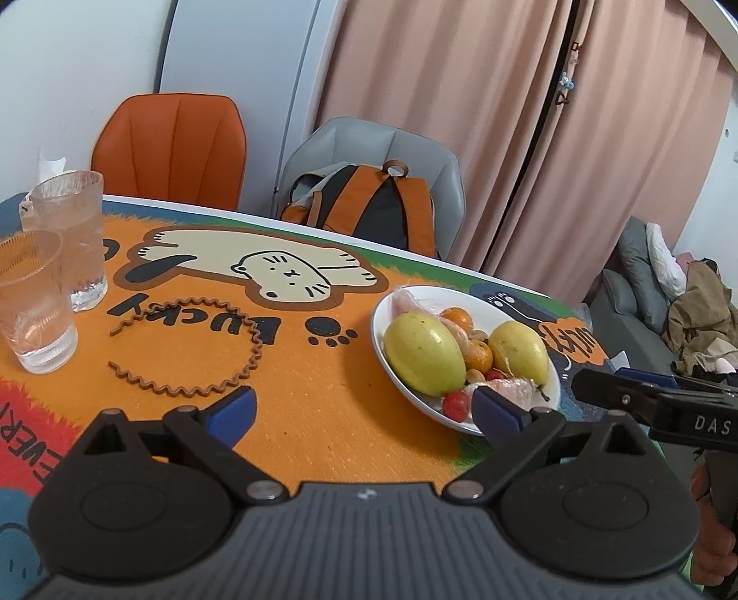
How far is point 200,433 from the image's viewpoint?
3.09 inches

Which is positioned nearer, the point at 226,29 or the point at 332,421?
the point at 332,421

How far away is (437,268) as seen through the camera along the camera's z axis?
545mm

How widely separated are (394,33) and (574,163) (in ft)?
3.514

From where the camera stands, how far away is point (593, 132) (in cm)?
128.5

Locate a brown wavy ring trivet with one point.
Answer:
[194,350]

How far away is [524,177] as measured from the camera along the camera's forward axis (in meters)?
1.484

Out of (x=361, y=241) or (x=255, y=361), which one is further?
(x=361, y=241)

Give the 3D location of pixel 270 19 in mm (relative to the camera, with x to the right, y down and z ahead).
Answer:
(-287, -876, 737)

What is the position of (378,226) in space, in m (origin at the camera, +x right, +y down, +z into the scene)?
(0.031, -0.180, 0.752)

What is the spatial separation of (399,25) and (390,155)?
837 millimetres

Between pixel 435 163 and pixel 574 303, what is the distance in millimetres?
1643

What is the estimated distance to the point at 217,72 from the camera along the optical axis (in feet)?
2.694

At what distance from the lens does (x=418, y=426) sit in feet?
0.914

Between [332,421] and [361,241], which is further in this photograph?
[361,241]

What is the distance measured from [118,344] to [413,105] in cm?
148.5

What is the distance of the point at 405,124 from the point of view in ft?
4.528

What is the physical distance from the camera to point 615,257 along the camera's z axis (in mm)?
1780
